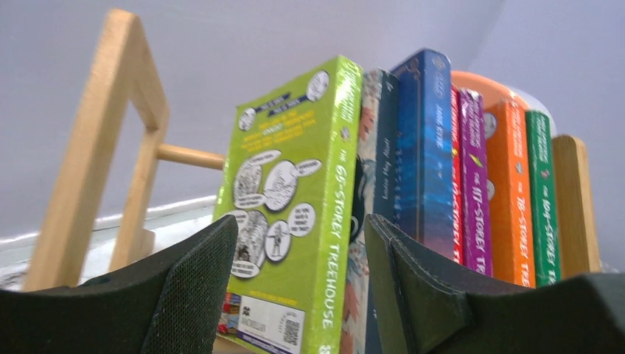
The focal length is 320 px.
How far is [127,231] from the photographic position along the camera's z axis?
252mm

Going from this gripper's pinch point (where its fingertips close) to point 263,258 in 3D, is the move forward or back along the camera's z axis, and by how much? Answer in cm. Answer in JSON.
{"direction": "forward", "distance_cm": 6.7}

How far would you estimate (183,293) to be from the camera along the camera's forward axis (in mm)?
87

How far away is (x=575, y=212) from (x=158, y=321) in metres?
0.296

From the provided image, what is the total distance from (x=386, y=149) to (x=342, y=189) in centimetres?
4.4

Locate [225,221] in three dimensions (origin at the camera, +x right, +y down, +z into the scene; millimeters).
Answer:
(-37, 17, 133)

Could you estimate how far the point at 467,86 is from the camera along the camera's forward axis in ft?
1.448

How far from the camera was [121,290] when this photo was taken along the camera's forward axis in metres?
0.063

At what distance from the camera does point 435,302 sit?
0.066 meters

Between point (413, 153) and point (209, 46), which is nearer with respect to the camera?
point (413, 153)

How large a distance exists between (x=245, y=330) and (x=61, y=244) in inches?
4.73

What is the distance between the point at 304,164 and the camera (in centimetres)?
21.2

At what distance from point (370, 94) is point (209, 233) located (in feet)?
0.508

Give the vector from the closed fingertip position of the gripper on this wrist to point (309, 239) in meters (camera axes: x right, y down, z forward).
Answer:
(0.004, 0.016, 0.042)

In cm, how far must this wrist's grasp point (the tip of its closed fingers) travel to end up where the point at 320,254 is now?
4.3

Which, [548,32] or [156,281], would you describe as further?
[548,32]

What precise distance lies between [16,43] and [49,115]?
6.1 cm

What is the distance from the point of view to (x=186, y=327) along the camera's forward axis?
0.089 m

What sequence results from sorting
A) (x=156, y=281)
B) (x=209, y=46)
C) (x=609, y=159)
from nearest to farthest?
(x=156, y=281) < (x=209, y=46) < (x=609, y=159)

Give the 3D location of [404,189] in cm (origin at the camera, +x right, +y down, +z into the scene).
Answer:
(5.7, 0.6, 20.6)

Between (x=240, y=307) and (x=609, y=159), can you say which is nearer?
(x=240, y=307)

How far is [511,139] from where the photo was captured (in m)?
0.240

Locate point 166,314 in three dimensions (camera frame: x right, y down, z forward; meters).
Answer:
(-0.036, 0.032, 0.077)

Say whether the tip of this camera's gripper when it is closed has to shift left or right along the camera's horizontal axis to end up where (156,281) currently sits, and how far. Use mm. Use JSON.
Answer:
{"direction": "left", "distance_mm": 30}

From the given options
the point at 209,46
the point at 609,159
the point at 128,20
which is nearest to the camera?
the point at 128,20

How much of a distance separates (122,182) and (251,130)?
18.7 centimetres

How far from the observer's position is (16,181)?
0.954 ft
